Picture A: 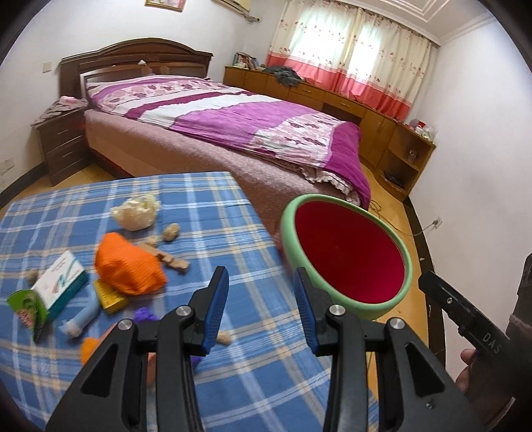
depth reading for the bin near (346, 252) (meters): 0.437
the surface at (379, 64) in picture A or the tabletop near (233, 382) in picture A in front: tabletop near (233, 382) in picture A
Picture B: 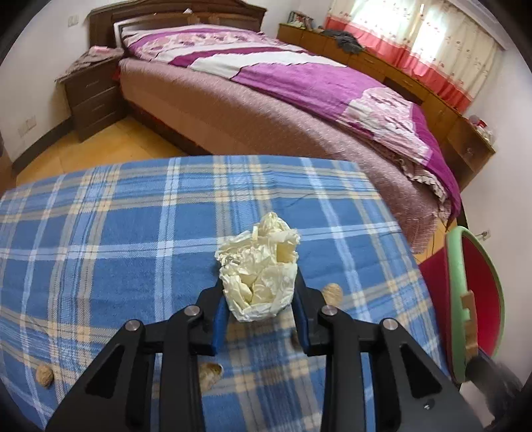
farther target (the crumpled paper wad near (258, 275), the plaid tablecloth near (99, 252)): plaid tablecloth
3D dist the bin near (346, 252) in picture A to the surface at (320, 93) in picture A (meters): 2.833
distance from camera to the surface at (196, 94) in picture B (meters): 0.659
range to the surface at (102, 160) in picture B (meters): 0.866
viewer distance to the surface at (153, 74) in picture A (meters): 1.543
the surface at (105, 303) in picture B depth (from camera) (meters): 0.106
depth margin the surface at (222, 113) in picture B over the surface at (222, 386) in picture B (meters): 0.551
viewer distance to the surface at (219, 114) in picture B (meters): 0.659
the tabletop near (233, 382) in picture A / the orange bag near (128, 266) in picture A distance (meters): 0.157
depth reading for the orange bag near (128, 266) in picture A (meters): 0.171
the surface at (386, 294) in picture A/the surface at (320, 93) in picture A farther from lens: surface at (320, 93) in picture A
